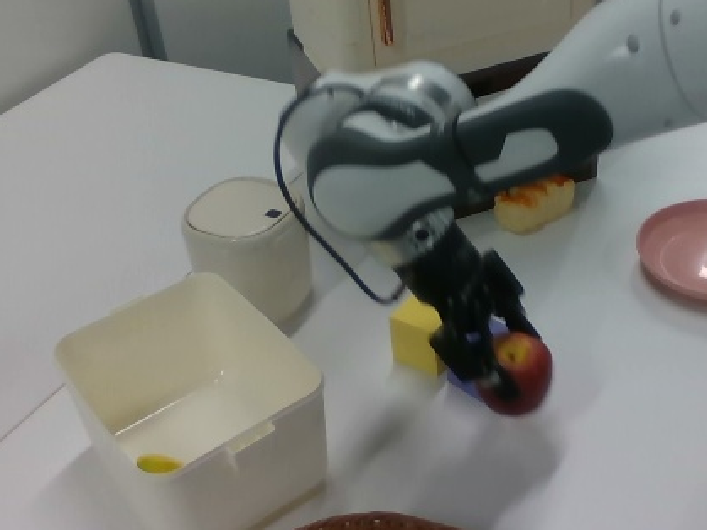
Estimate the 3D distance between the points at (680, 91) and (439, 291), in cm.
33.8
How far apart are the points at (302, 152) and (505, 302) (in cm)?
25.2
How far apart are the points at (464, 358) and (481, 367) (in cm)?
2.0
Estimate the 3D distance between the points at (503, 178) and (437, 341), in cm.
24.9
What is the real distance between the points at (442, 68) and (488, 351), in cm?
27.1
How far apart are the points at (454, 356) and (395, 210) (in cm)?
21.7
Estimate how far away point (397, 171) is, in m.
0.76
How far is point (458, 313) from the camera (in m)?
0.95
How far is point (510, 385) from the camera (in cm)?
96.1
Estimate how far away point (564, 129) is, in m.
0.70
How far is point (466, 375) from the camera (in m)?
0.95
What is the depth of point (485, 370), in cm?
93.8
